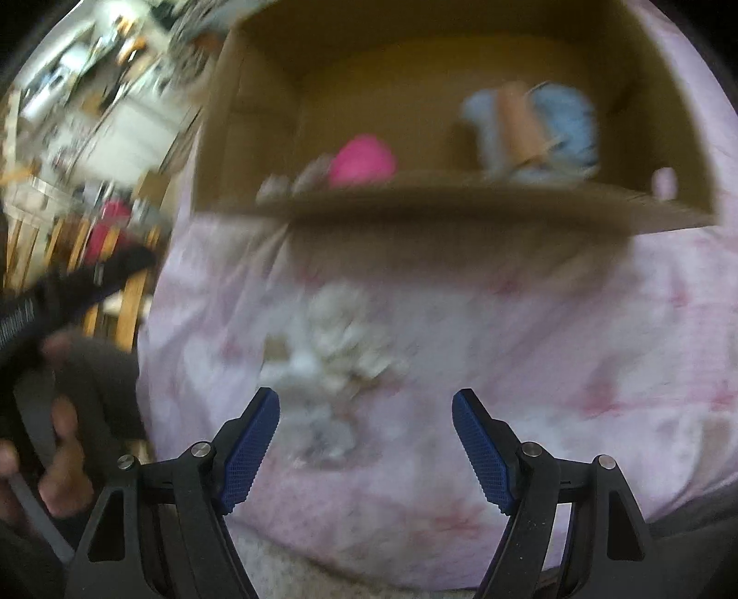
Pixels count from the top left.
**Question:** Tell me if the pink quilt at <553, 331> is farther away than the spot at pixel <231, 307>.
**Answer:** no

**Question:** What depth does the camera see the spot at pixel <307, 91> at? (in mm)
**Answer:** 207

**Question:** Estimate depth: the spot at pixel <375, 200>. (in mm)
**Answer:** 133

